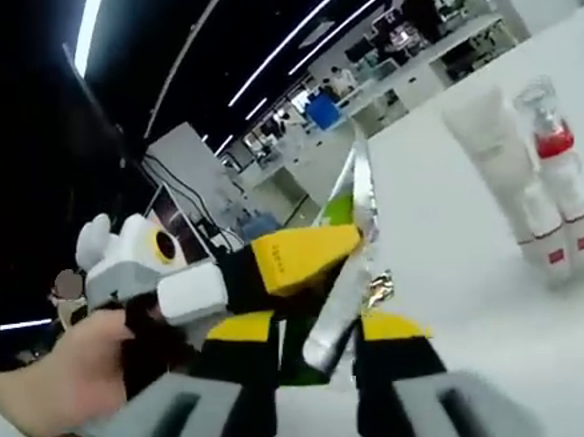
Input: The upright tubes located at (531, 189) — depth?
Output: approx. 0.15 metres
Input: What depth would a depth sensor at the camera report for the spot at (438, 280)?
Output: approx. 0.31 metres
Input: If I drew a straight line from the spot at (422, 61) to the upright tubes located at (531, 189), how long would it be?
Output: approx. 2.62 metres
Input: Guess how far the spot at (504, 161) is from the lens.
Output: approx. 0.17 metres
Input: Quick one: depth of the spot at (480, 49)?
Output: approx. 2.14 metres
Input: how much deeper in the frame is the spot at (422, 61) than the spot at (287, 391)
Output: approx. 1.74 metres
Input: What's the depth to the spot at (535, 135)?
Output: approx. 0.15 metres
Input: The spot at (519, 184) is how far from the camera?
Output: approx. 0.17 metres
